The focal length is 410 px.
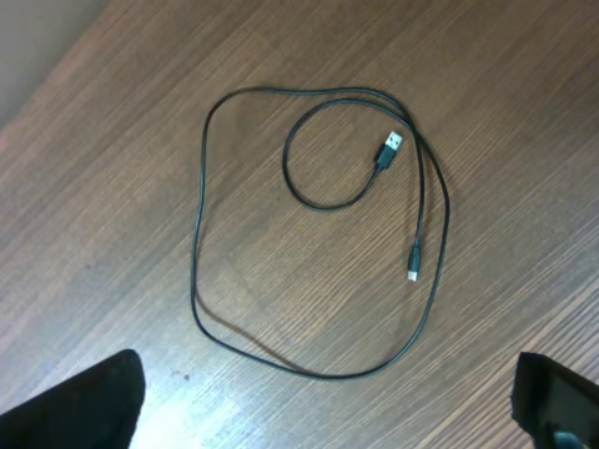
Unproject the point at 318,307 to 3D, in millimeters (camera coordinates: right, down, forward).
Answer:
(17, 71, 346)

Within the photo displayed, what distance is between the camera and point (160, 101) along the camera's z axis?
1.339 feet

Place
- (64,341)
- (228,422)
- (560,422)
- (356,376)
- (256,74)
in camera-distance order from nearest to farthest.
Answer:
(560,422), (356,376), (228,422), (256,74), (64,341)

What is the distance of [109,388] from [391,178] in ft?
0.946

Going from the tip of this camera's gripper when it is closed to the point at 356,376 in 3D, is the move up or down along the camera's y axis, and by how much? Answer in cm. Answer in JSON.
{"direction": "down", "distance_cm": 9.1}

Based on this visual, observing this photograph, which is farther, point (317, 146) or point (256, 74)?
point (256, 74)

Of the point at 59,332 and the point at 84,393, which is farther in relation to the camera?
the point at 59,332

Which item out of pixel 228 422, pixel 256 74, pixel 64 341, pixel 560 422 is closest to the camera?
pixel 560 422

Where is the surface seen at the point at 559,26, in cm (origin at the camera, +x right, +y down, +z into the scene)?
(21.3, -16.2, 31.0)

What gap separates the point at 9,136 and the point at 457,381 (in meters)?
0.505

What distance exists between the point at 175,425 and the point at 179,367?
52 mm

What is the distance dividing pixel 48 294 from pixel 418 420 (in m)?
0.371

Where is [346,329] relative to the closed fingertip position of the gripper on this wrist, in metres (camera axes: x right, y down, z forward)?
(0.032, 0.054, 0.243)

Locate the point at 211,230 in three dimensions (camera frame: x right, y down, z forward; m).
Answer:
(-0.080, 0.005, 0.380)

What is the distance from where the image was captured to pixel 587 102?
0.983ft

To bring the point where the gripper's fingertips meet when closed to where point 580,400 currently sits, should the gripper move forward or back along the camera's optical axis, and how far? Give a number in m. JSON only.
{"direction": "back", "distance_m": 0.026}

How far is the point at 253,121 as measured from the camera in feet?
1.241

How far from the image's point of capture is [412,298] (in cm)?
32.5

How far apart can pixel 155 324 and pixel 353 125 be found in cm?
25.7

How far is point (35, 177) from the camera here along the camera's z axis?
0.440m

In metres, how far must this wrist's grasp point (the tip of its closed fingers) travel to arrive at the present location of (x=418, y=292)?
0.247

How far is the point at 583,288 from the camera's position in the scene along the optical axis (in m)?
0.290

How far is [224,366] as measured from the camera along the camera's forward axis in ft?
1.197

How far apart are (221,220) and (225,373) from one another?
137 millimetres

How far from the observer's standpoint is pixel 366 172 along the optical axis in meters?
0.345

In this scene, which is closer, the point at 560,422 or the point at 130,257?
the point at 560,422

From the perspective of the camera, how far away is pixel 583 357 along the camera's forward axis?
28.6 cm
